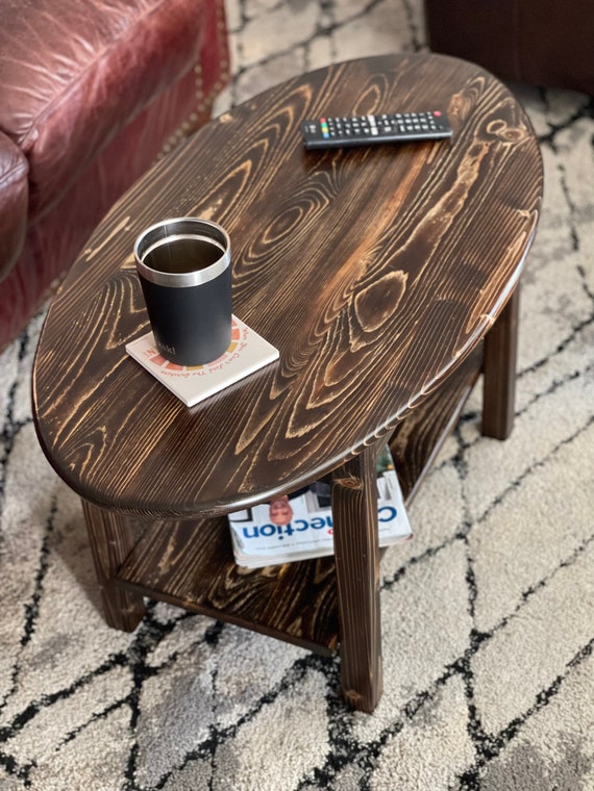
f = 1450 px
Camera-to-black remote control located at (x=375, y=129) range?
A. 3.2 ft
B. 17.8 ft
C. 5.7 ft
D. 10.1 ft

C. 5.7 ft

Report the depth value at the magazine on shelf located at (x=311, y=522).
A. 5.5 ft
B. 11.6 ft
C. 8.0 ft

A. 5.5 ft

What depth would a depth sensor at the camera report for the black tumbler cup located at (x=187, y=288)?
A. 29.6 ft
B. 16.0 ft
C. 8.6 ft
D. 4.6 ft

D. 4.6 ft

